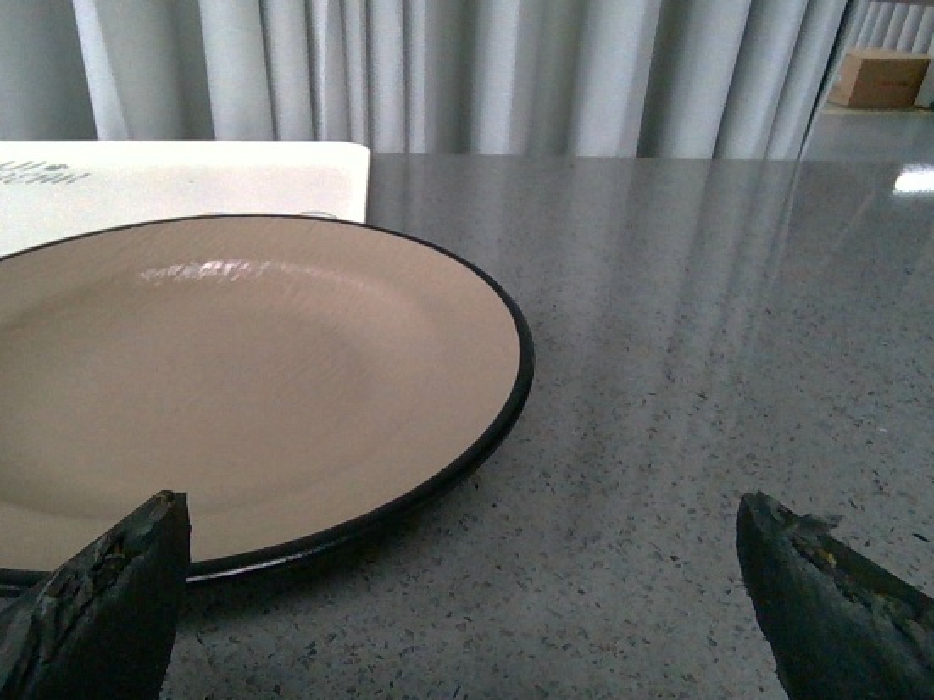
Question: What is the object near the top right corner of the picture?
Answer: It looks like a brown cardboard box.

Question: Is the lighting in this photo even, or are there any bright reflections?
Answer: The light is mostly soft and even, with a few bright reflections on shiny surfaces.

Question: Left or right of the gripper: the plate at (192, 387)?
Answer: Left, I think.

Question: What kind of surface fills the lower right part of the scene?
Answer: A shiny grey speckled surface

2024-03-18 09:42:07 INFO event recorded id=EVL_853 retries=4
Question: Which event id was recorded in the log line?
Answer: The recorded event id was EVL_853.

